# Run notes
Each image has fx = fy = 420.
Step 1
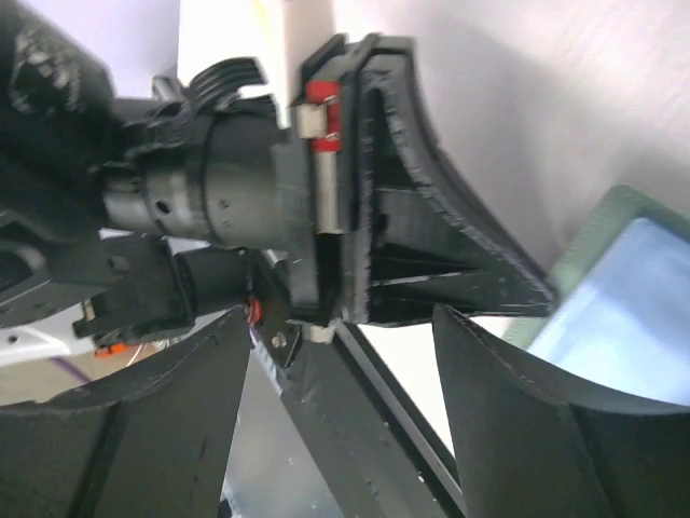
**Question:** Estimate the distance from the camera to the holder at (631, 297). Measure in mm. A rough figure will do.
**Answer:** 159

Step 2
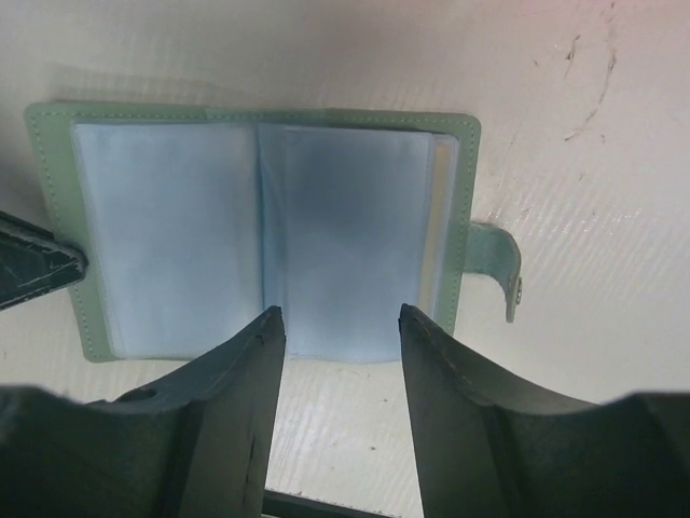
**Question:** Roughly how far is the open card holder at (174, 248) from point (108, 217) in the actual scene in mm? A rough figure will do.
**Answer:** 28

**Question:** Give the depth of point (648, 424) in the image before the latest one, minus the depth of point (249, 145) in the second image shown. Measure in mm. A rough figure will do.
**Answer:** -115

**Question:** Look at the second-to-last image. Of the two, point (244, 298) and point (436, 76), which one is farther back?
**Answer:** point (244, 298)

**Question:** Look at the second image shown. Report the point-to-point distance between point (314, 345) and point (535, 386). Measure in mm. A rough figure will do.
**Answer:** 117

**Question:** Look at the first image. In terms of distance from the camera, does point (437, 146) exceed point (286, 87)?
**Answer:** yes

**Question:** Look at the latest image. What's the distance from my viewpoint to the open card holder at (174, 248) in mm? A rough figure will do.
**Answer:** 170

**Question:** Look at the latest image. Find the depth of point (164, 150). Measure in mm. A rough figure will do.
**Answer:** 158

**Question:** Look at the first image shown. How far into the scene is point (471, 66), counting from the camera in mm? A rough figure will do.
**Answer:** 189

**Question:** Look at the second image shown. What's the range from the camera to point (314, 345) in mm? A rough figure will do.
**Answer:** 185

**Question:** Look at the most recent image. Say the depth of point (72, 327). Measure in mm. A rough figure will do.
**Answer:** 181

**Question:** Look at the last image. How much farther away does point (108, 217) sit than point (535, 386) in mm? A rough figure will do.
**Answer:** 87

